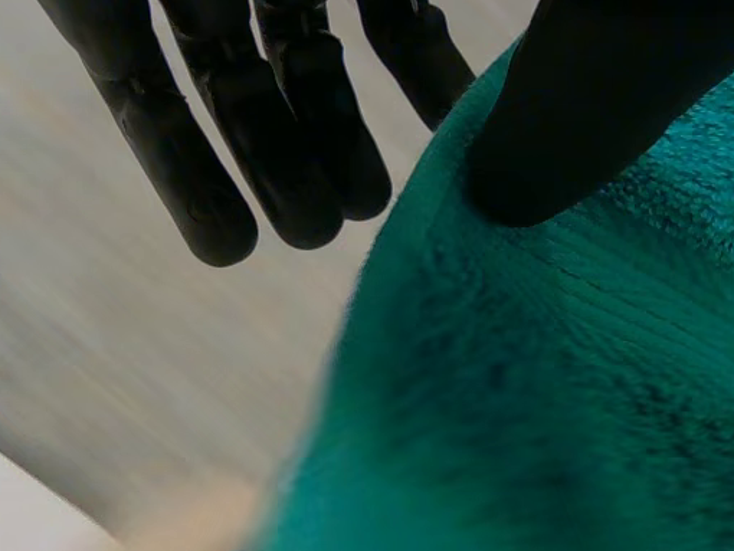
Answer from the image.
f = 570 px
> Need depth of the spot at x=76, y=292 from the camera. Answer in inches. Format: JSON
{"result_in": 22.4}
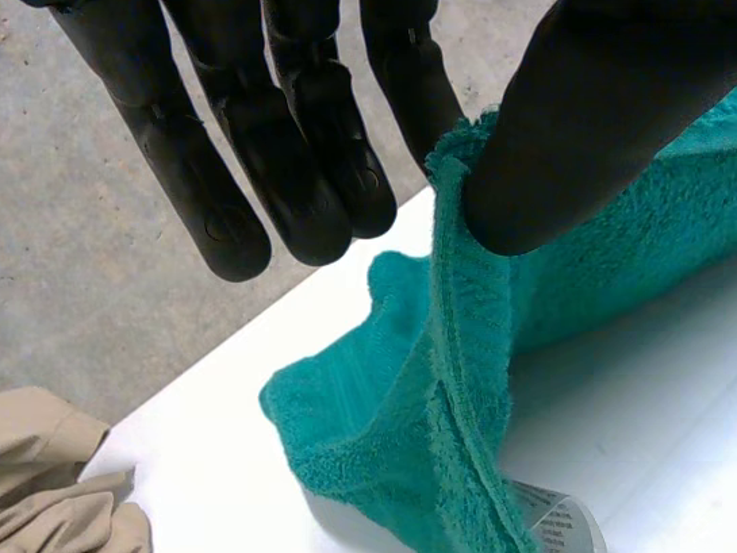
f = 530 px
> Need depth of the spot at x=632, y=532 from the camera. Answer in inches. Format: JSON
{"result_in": 7.3}
